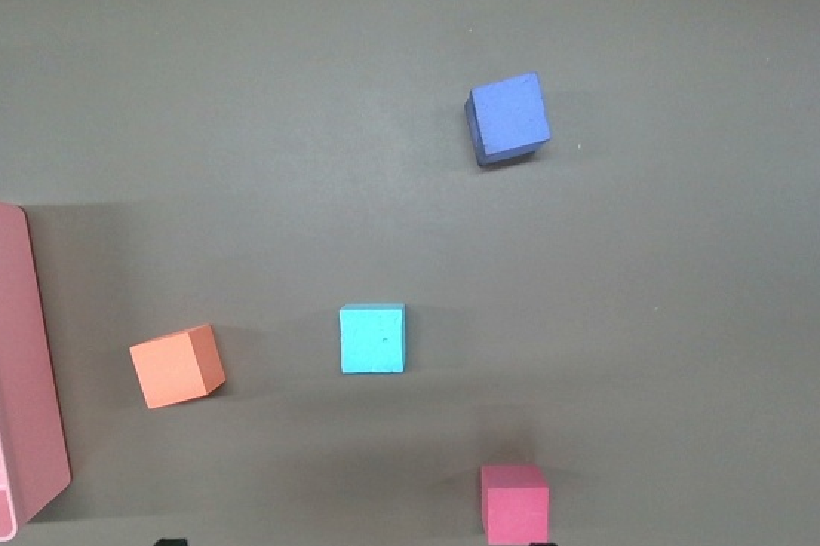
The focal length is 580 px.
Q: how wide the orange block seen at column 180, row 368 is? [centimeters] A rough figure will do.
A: 8 centimeters.
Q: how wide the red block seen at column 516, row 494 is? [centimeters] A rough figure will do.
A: 6 centimeters.
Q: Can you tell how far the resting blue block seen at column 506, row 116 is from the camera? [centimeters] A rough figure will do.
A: 50 centimeters.
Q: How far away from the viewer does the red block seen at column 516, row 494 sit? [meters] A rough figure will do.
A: 0.55 meters.
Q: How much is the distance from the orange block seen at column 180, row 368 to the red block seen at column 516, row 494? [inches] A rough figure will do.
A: 13 inches.
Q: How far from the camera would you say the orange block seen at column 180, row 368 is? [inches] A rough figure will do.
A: 21 inches.
